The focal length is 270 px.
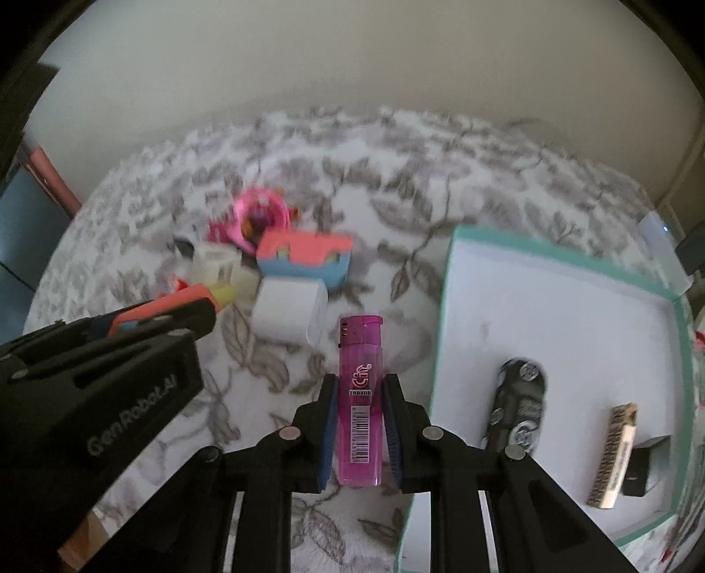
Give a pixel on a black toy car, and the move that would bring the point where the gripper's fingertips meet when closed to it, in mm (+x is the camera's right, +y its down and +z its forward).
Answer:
(518,408), offset (89, 18, -4)

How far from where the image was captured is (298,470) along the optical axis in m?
0.07

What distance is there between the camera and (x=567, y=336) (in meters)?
0.16

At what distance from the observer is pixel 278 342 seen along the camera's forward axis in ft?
0.62

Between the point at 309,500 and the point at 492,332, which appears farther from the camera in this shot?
the point at 492,332

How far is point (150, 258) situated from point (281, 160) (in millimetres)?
195

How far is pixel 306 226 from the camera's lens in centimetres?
23.1

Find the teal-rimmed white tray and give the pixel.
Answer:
[445,335]

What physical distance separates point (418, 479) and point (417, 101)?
460 millimetres

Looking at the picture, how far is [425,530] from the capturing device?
125 millimetres

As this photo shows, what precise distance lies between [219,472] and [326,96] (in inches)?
19.37

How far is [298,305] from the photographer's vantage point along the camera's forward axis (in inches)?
6.54

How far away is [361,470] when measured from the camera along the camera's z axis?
107 mm

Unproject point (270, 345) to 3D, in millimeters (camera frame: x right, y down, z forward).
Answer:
(-63, 25, 190)

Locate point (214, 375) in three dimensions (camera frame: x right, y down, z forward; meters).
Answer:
(-0.109, 0.050, 0.184)

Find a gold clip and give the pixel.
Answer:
(615, 454)

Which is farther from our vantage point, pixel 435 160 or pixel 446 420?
pixel 435 160

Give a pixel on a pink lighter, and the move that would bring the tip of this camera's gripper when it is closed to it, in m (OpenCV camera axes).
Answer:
(359,397), offset (0.000, 0.002, -0.013)

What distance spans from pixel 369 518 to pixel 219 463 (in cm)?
12.2

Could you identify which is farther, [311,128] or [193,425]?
[311,128]

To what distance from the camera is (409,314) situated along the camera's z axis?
0.19 metres
